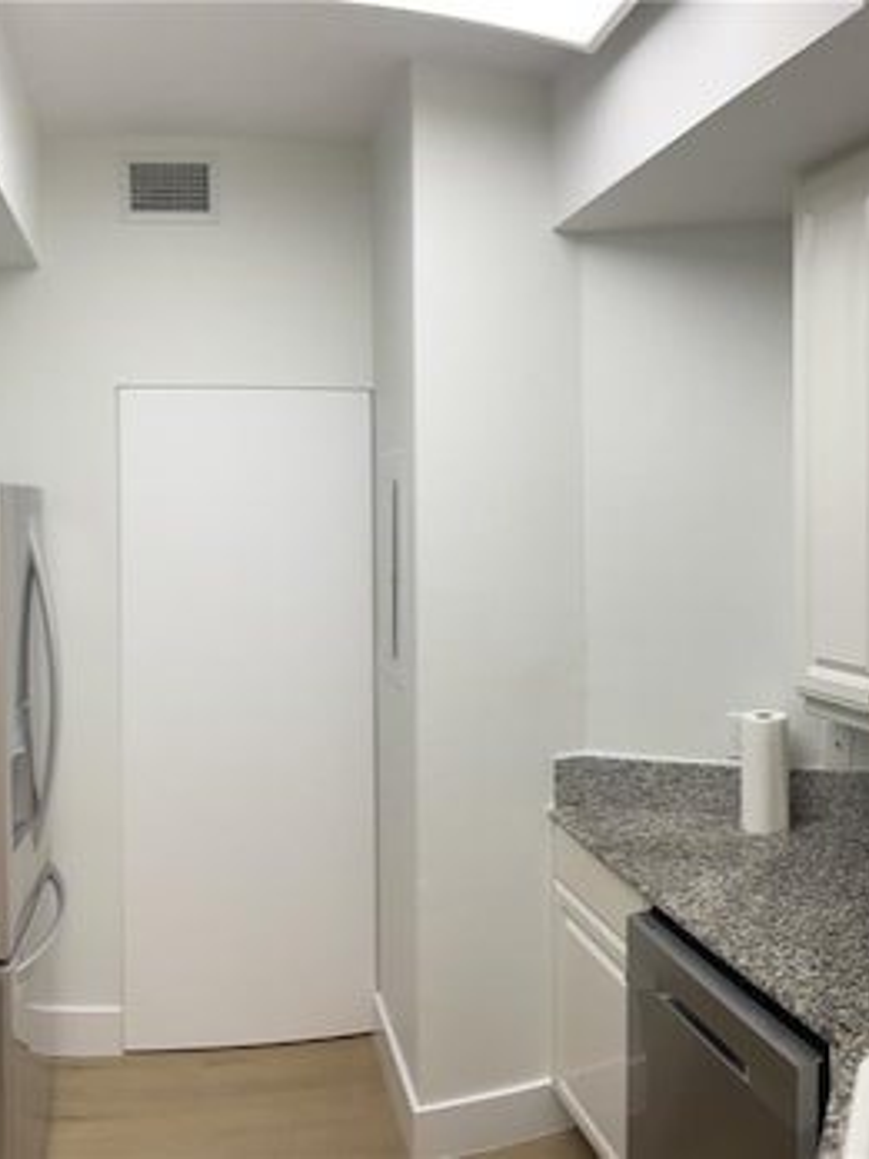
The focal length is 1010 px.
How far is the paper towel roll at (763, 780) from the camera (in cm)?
235.7
